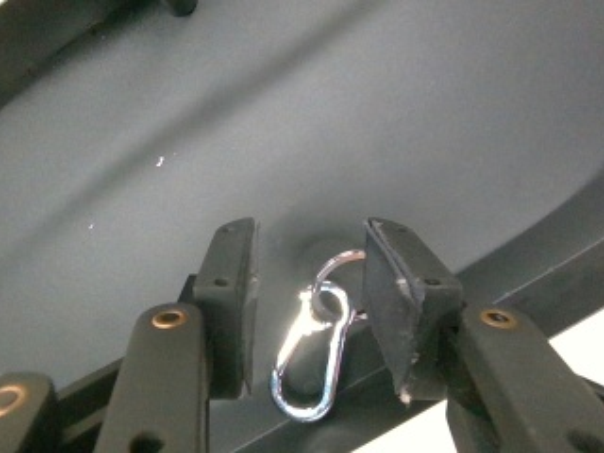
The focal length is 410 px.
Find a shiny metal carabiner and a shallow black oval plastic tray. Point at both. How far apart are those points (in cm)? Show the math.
Shiny metal carabiner: at (308, 325), depth: about 14.0 cm
Shallow black oval plastic tray: at (108, 125), depth: about 13.9 cm
Difference in the image plane: about 9.6 cm
Depth difference = 14.0 - 13.9 = 0.1 cm
Distance = sqrt(difference in the image plane^2 + depth difference^2) = sqrt(9.6^2 + 0.1^2) = 9.6 cm
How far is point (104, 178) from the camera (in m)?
0.141
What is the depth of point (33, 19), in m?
0.123
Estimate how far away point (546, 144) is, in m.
0.132
